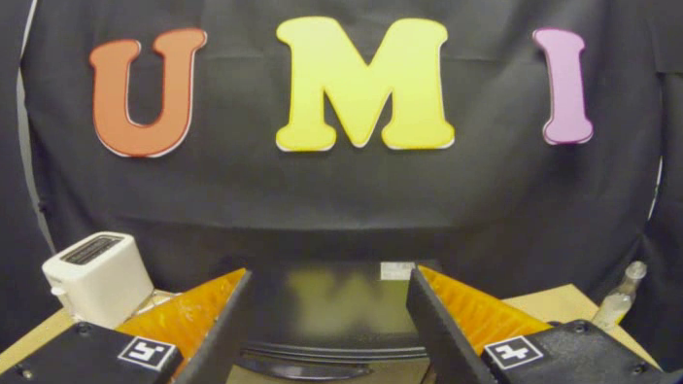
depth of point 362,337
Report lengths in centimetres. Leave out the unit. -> 28.3
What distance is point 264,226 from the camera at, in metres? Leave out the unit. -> 0.625
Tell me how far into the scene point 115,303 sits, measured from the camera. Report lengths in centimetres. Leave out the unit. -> 43.7
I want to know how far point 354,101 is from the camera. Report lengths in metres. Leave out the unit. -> 0.579
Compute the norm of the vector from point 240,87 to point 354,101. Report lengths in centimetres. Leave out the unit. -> 22.9
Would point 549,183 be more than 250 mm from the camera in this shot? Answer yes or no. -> yes
